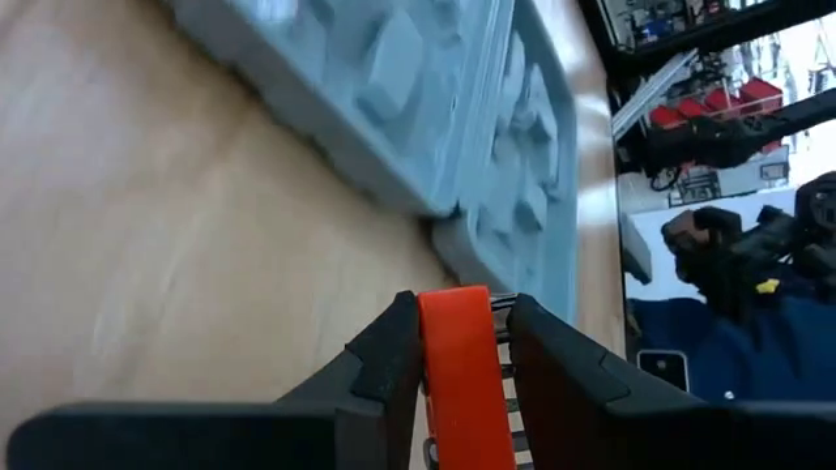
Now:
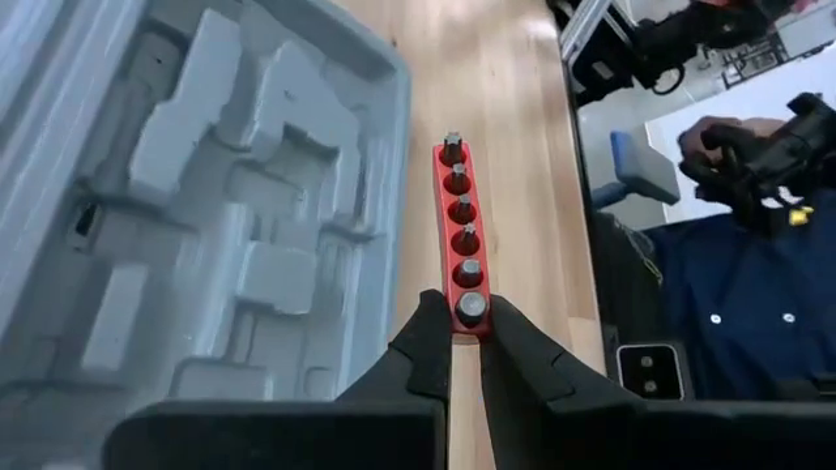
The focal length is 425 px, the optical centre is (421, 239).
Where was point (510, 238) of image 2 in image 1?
[589, 244]
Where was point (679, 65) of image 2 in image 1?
[677, 166]
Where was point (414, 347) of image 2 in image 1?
on the gripper
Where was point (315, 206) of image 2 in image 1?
[528, 170]
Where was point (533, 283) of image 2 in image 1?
[598, 282]
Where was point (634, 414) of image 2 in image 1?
on the gripper
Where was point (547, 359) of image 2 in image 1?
on the gripper
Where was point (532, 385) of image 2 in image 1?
on the gripper
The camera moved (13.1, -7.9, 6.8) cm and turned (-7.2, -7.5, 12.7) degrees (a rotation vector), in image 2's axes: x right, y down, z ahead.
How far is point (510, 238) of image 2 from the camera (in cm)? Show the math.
In image 1: (589, 244)
Lens distortion: small
Corrected for the turn = (589, 244) rotated by (7.2, 7.5, -12.7) degrees = (650, 143)
Disparity in x = 650 - 510 = 140 px
Pixels from centre = 650 - 421 = 229 px
Depth = (focal length · move right - pixels from centre · move ahead) / disparity = (425 · 13.1 - 229 · 6.8) / 140 = (5567.5 - 1557.2) / 140 = 4010.3 / 140 = 28.6 cm
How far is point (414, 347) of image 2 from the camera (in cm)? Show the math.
In image 1: it moves with the camera, so can't triangulate
Depth ≈ 7.4 cm
